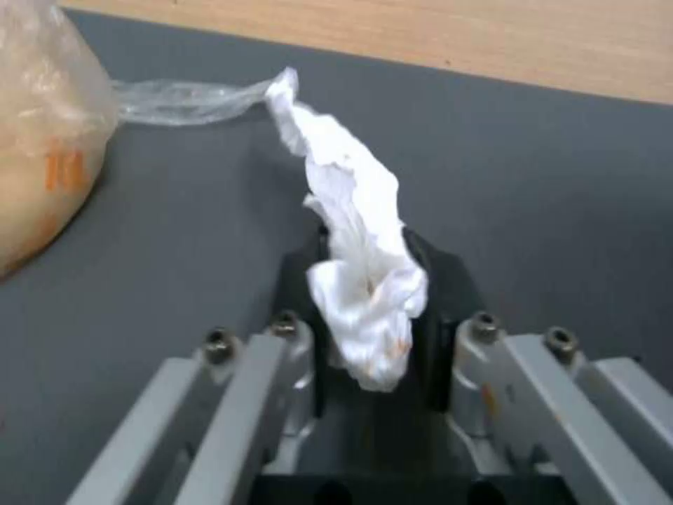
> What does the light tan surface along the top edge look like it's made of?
Wood or wood laminate
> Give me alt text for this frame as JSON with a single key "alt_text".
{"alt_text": "Robot gripper with a crumpled white tissue between its fingers, beside a knotted clear plastic bag on a dark grey surface"}
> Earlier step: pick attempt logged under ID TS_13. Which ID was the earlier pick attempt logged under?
TS_13
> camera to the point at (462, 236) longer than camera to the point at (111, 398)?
Yes
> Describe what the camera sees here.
A gripper with metal linkages holds a crumpled white tissue over a dark grey surface, with a clear plastic bag with orange print at the left and a strip of light wood along the top.
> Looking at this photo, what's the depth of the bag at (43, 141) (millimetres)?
111
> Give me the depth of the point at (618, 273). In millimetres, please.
152
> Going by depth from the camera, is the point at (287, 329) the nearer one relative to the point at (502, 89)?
Yes
